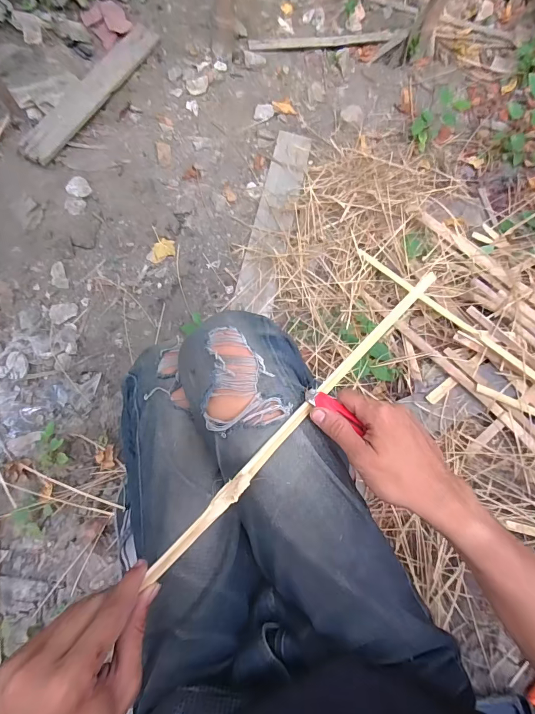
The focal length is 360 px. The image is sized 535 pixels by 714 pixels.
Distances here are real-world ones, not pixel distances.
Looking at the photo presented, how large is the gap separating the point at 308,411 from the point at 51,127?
1.152 meters

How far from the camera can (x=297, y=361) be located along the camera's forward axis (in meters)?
0.414

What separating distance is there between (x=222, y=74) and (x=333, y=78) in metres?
0.360

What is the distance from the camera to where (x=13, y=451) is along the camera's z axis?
2.621ft

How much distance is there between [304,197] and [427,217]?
331mm

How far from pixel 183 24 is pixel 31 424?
1.294 m

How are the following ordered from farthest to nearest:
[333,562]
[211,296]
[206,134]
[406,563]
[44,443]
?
[206,134] → [211,296] → [44,443] → [406,563] → [333,562]

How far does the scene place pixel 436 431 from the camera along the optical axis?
0.779 metres

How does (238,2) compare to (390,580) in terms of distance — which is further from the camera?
(238,2)

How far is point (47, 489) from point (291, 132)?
1.176 m

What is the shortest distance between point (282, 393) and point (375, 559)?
19.4cm

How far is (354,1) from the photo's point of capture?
1.218 metres

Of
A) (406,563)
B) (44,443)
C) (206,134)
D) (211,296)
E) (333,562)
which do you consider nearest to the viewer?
(333,562)

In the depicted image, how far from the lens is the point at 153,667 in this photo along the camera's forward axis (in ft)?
1.204

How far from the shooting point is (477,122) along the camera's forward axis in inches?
45.22

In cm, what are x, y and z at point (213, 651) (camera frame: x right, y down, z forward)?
(-5.6, 30.3, 37.1)

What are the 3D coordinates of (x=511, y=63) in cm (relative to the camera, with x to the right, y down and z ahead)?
(82.1, -98.7, 121.3)

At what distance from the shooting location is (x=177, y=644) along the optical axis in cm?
37.4

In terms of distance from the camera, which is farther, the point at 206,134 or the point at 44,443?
the point at 206,134

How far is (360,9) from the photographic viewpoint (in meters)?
1.217

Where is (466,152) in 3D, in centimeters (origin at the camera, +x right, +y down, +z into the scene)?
(61.5, -63.3, 111.5)

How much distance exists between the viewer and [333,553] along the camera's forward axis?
0.347 m

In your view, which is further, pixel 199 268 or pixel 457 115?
pixel 457 115
